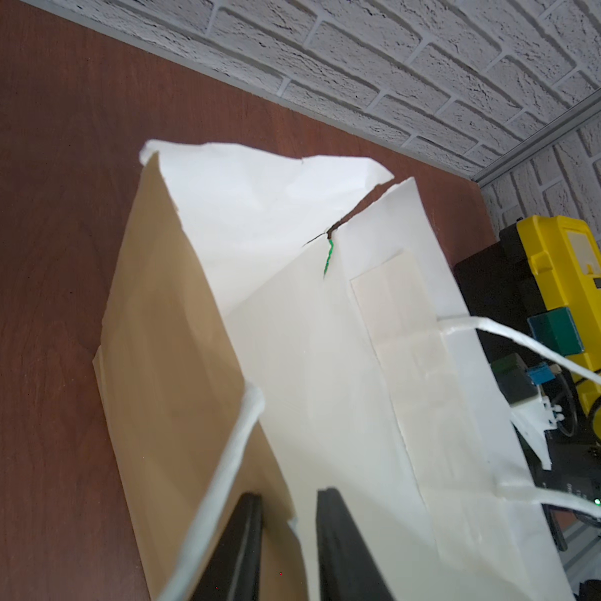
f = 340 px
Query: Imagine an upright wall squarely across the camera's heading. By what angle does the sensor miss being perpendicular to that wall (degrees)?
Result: roughly 38°
